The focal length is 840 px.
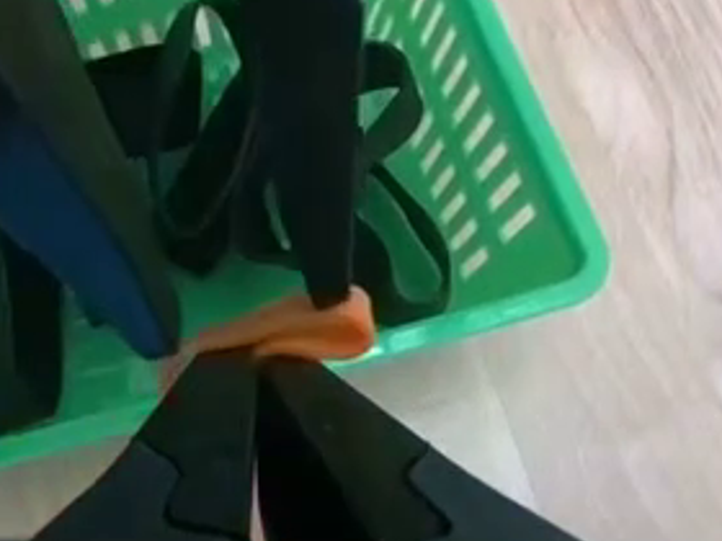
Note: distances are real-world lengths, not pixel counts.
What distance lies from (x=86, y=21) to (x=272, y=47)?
5.51 inches

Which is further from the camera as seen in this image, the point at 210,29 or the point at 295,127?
the point at 210,29

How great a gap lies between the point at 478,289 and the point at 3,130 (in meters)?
0.13

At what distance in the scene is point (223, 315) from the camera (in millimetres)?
206

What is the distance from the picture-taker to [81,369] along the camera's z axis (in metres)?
0.20

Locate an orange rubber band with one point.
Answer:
(274, 333)

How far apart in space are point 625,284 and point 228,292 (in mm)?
95

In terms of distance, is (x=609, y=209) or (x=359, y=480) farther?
(x=609, y=209)

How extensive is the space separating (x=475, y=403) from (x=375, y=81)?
79 mm

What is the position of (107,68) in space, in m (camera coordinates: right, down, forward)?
(-0.064, -0.051, 0.201)

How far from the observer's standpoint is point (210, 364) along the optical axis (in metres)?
0.09

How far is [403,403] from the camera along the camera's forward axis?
206 millimetres

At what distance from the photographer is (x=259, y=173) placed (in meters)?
0.19

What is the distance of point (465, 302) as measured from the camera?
7.72 inches

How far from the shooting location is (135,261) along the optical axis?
9.1 cm

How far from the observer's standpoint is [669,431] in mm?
208

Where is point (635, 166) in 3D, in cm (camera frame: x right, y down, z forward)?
(6.7, -2.7, 22.6)

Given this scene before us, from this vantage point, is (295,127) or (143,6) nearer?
(295,127)
